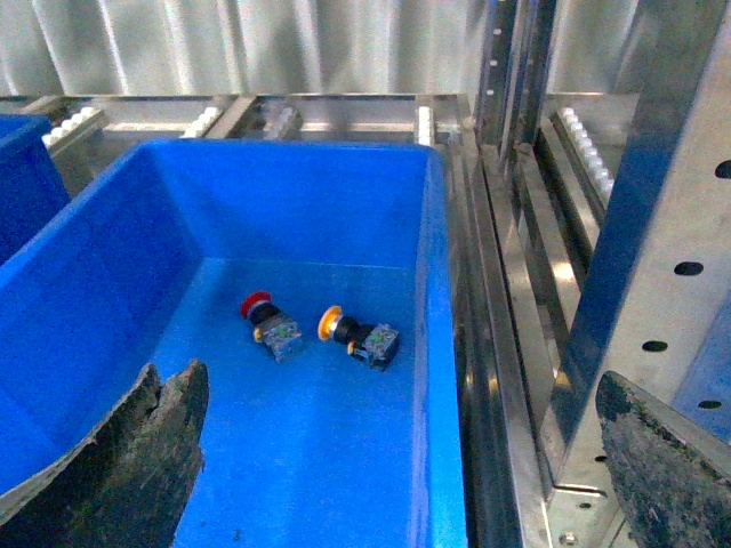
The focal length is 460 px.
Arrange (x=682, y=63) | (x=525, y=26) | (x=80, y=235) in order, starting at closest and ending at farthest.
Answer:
(x=682, y=63) < (x=80, y=235) < (x=525, y=26)

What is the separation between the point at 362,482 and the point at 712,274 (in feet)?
0.97

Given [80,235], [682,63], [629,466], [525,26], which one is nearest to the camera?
[629,466]

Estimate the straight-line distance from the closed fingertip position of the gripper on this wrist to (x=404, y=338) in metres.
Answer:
0.41

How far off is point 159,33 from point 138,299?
78.7cm

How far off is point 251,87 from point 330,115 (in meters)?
0.20

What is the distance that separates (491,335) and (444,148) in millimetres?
538

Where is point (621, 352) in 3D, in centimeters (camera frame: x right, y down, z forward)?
(13.4, 3.8, 23.6)

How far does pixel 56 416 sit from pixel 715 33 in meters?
0.50

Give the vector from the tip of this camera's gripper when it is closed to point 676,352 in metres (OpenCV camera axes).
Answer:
(0.152, 0.015, 0.132)

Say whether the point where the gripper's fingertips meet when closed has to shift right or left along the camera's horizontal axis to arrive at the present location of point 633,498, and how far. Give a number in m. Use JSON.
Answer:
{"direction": "right", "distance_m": 0.044}

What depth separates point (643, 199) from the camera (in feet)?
0.65

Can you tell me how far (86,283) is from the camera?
0.42 m

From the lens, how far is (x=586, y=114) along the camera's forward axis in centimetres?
99.3

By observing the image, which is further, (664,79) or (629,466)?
(664,79)

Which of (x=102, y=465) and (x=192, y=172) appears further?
(x=192, y=172)

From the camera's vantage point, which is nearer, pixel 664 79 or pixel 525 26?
pixel 664 79

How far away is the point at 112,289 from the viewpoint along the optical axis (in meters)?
0.46

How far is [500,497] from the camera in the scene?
1.173ft

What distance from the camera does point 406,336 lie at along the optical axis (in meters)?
0.50

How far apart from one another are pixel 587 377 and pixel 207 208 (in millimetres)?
469

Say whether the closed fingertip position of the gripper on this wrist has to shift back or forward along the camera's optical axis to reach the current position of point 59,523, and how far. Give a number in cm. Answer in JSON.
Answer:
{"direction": "back", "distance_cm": 4.0}

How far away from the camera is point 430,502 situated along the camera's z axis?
21.5 cm

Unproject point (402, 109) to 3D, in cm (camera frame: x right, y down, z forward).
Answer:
(8.4, -38.9, 103.5)

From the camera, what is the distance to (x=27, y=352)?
14.19 inches

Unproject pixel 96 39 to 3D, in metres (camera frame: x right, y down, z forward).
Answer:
(-0.607, -0.542, 1.015)

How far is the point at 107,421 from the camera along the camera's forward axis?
76mm
